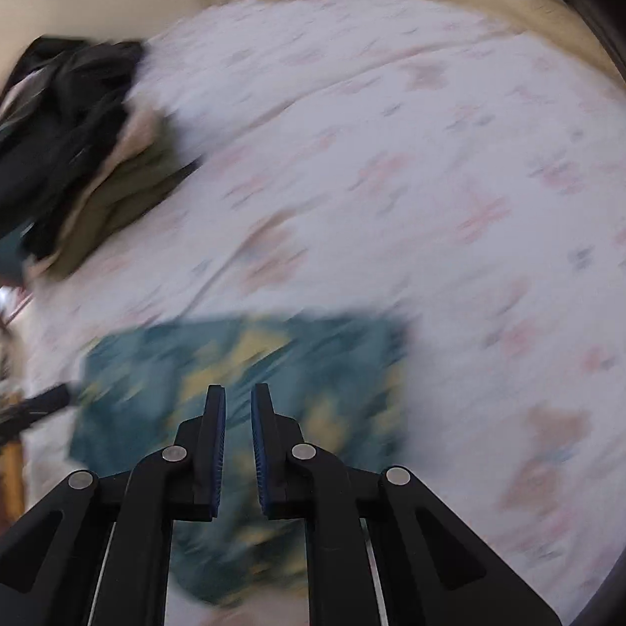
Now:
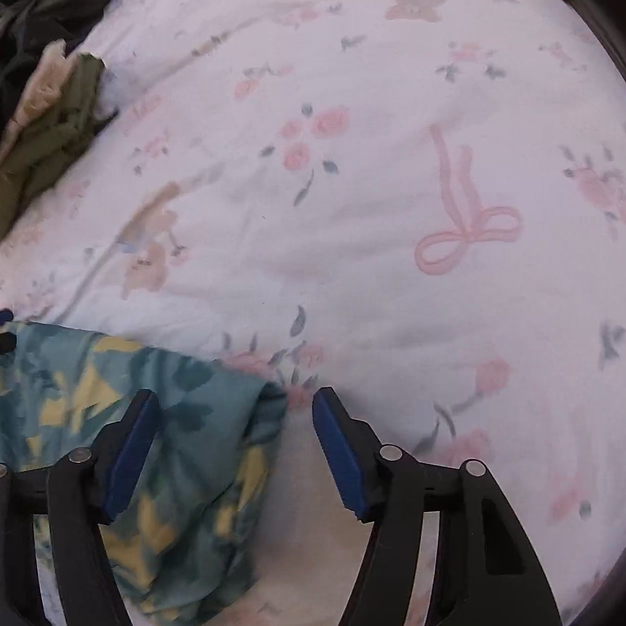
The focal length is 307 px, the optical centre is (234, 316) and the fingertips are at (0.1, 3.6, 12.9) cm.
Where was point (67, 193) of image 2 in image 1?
[157, 227]
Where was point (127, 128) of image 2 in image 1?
[214, 173]
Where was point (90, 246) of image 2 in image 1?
[196, 265]
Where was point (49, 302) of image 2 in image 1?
[154, 313]
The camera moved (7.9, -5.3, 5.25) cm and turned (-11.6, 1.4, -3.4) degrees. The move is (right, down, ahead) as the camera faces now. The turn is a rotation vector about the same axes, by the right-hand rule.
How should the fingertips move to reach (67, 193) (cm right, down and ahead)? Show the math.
Same point in image 1: (157, 227)
Lens distortion: too large to triangulate
Depth by eye ≈ 25.9 cm
Right of the camera ≈ -16.9 cm
Down from the camera ≈ -12.4 cm
Offset = (right, down, depth) - fingertips = (-16.9, -12.4, 25.9) - (0.1, 3.6, 12.9) = (-17.0, -16.0, 13.0) cm
Between the fingers? no
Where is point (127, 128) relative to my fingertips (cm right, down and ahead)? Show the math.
Same point in image 1: (214, 173)
Lens distortion: too large to triangulate
Depth by eye ≈ 22.7 cm
Right of the camera ≈ -9.7 cm
Down from the camera ≈ -17.0 cm
Offset = (right, down, depth) - fingertips = (-9.7, -17.0, 22.7) - (0.1, 3.6, 12.9) = (-9.8, -20.6, 9.8) cm
Between the fingers? no
